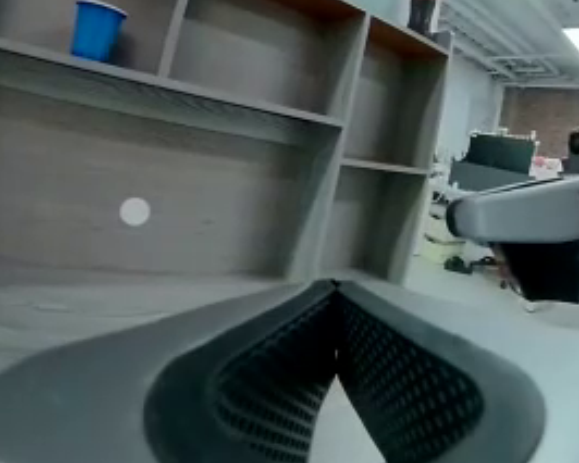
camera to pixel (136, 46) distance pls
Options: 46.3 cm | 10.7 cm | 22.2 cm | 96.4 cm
46.3 cm

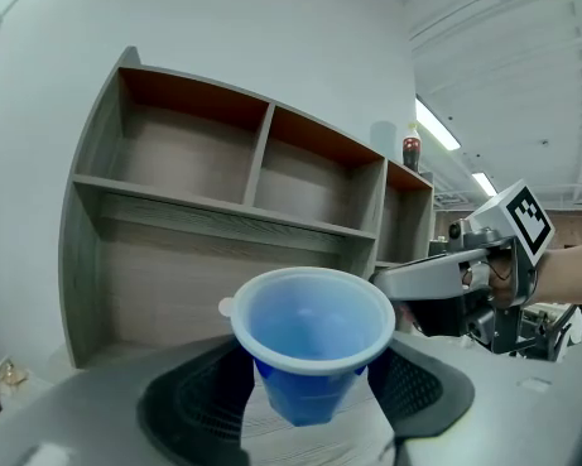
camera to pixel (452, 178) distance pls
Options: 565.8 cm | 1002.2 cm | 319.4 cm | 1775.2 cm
319.4 cm

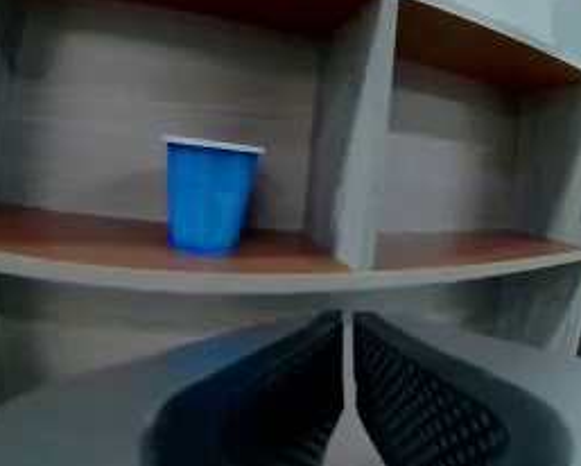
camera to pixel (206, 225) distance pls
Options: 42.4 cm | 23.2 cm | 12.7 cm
23.2 cm

